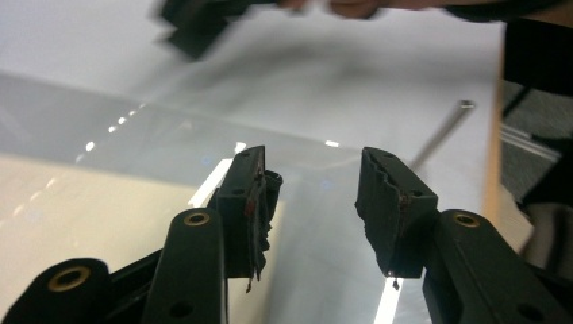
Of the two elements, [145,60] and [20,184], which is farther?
[145,60]

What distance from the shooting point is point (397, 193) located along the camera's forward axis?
7.6cm

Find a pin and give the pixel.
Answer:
(447, 128)

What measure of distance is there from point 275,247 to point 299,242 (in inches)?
0.55

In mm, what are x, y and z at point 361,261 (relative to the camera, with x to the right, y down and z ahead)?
(41, 54, 159)

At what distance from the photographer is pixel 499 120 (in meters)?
0.243

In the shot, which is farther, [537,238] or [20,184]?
[537,238]

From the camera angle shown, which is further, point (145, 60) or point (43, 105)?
point (145, 60)

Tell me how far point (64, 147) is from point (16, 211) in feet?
0.149

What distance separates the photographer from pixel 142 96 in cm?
21.9

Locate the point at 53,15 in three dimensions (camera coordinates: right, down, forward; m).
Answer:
(-0.218, -0.137, 0.272)

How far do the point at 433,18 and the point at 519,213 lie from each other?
0.775 feet

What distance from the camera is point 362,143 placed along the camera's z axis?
0.212 meters

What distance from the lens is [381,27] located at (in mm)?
316

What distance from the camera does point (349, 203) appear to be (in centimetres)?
18.0

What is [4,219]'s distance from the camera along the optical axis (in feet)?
0.505

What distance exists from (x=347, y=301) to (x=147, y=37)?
269 mm

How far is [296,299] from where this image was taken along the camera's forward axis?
0.145m
